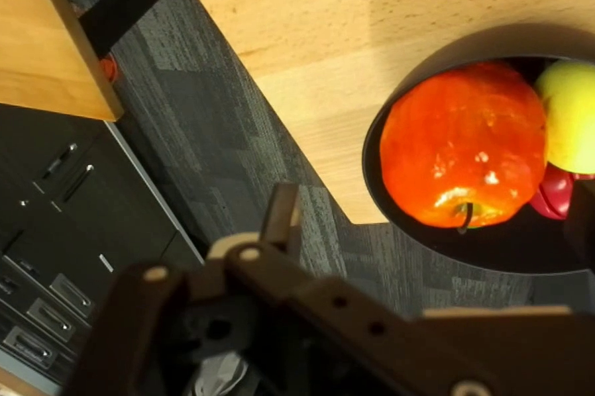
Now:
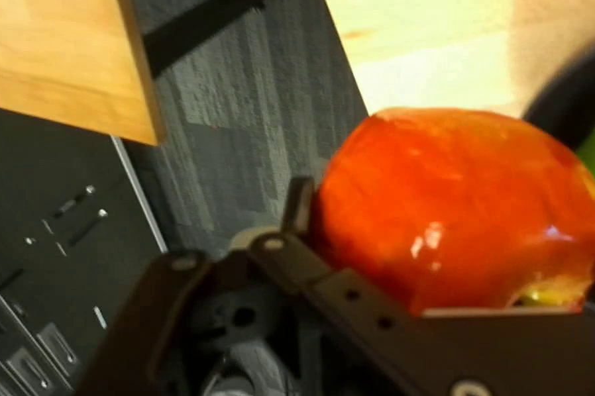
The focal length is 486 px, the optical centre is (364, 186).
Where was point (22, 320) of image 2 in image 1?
[32, 275]
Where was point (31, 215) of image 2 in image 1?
[20, 179]
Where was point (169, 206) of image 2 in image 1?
[155, 152]
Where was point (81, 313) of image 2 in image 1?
[87, 262]
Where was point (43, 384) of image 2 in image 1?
[64, 326]
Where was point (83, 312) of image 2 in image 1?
[89, 260]
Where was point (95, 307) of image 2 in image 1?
[100, 255]
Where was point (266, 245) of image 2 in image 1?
on the gripper
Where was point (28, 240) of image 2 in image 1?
[22, 202]
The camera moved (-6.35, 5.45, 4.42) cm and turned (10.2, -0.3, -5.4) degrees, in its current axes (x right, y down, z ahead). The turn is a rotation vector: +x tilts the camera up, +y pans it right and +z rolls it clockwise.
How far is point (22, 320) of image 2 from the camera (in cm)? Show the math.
Match in image 1: (32, 275)
Lens distortion: small
Without the rotation = (32, 275) rotated by (-10.2, 0.3, 5.4) degrees = (10, 334)
Disparity in y = 334 − 320 = 14 px
Pixels from centre = 334 − 186 = 148 px
Depth = (focal length × move down − pixels from centre × move ahead) / disparity = (486 × 5.45 − 148 × 4.42) / 14 = (2648.7 − 654.16) / 14 = 1994.54 / 14 = 142.5 cm
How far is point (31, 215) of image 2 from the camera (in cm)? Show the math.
Match in image 1: (20, 179)
Lens distortion: small
Without the rotation = (20, 179) rotated by (-10.2, 0.3, 5.4) degrees = (19, 233)
Disparity in y = 233 − 215 = 18 px
Pixels from centre = 233 − 186 = 47 px
Depth = (focal length × move down − pixels from centre × move ahead) / disparity = (486 × 5.45 − 47 × 4.42) / 18 = (2648.7 − 207.74) / 18 = 2440.96 / 18 = 135.6 cm
